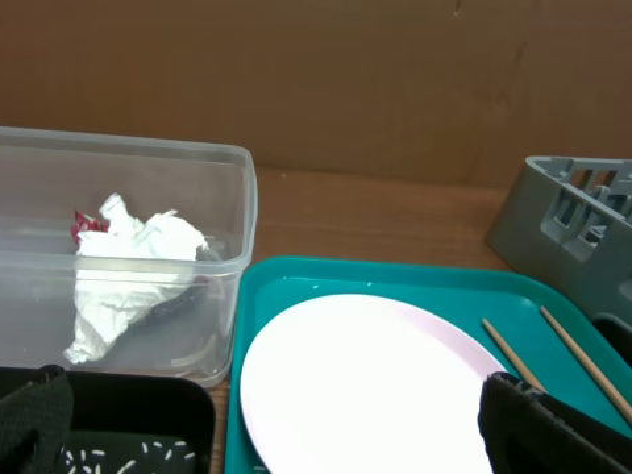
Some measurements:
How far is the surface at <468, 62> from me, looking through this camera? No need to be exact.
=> 564 millimetres
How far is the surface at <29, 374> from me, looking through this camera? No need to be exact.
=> 219 millimetres
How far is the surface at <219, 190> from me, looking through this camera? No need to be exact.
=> 383 millimetres
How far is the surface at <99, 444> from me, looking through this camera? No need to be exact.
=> 233 millimetres
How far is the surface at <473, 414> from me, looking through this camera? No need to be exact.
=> 293 millimetres
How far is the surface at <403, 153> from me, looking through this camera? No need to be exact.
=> 625 millimetres
